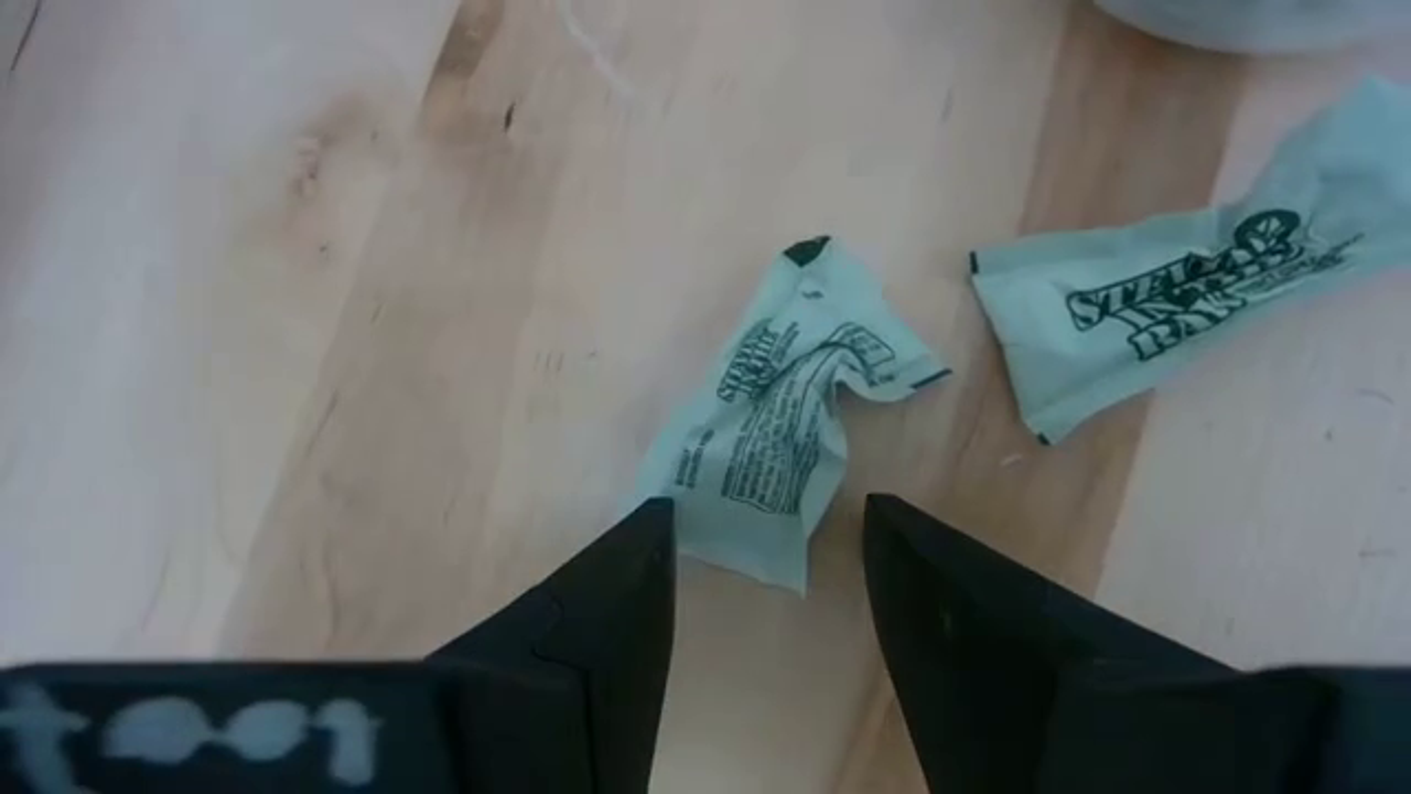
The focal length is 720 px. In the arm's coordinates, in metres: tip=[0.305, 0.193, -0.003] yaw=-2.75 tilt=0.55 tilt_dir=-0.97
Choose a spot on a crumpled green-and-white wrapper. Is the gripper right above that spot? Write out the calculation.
Crumpled green-and-white wrapper: pixel (777, 415)
Going straight down, the gripper lands at: (776, 529)
Gap right in the picture ≈ 0.001 m
Gap up in the picture ≈ 0.016 m
Picture right, in the arm's axes = (cos(yaw), sin(yaw)) = (cos(-2.75), sin(-2.75)) = (-0.924, -0.382)
Picture up, in the arm's axes = (-sin(yaw), cos(yaw)) = (0.382, -0.924)
Move = gap right · picture right + gap up · picture up = 0.001 · (-0.924, -0.382) + 0.016 · (0.382, -0.924) = (0.005, -0.015) m
New position = tip + move = (0.305, 0.193) + (0.005, -0.015) = (0.310, 0.178) m
Distance to move = √(0.005² + (-0.015)²) = 0.016 m
Lined up (within 0.02 m)? 0.016 < 0.02, so yes
